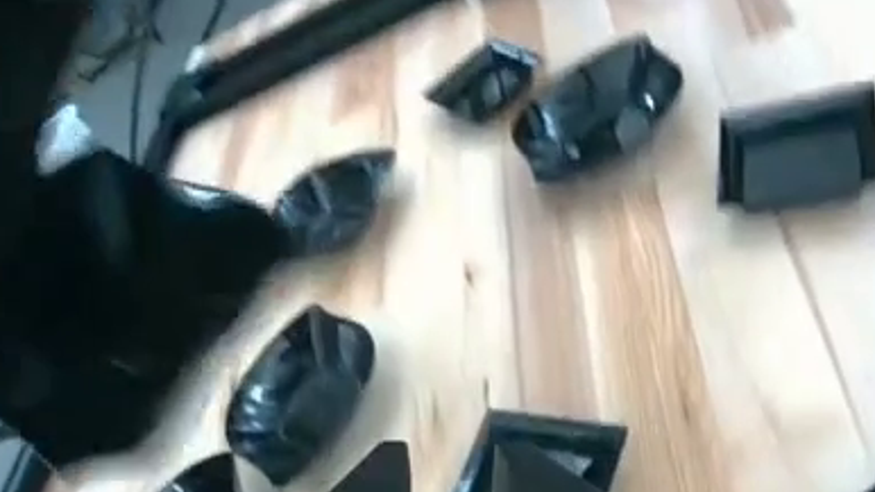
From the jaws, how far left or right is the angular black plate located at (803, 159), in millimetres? I need to move sideways to line up with the angular black plate located at (803, 159), and the move is 171 mm right.
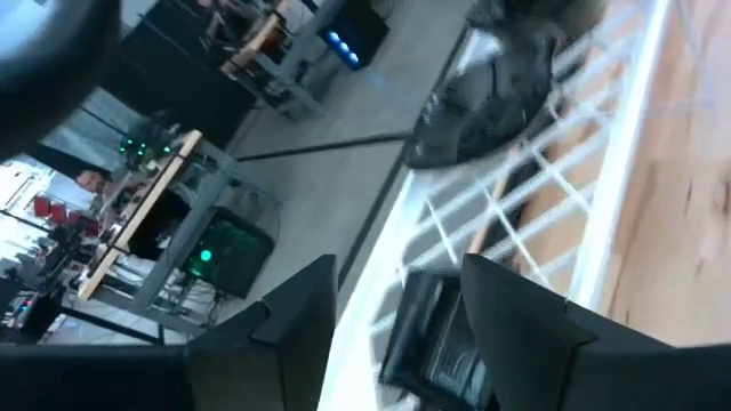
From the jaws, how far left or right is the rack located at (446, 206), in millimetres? I need to move sideways to line up with the rack located at (446, 206), and the move is 42 mm right.
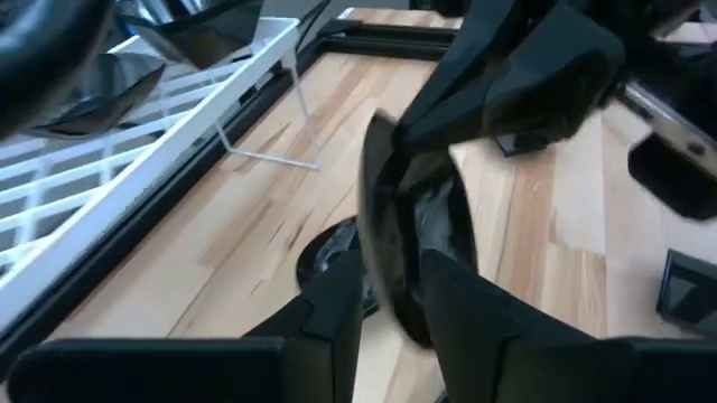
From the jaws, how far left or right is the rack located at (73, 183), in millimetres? I need to move sideways to line up with the rack located at (73, 183), and the move is 169 mm left.
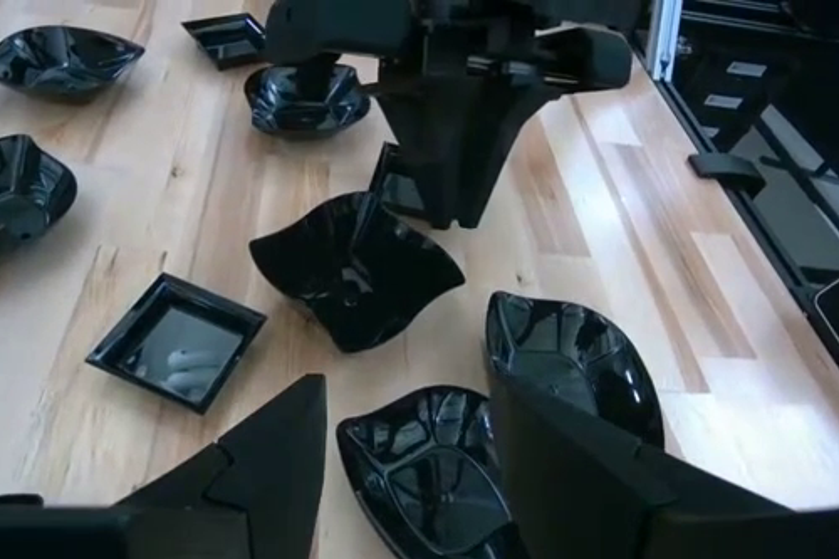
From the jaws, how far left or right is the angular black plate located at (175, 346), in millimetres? I need to move sideways to line up with the angular black plate located at (175, 346), and the move is 104 mm left.
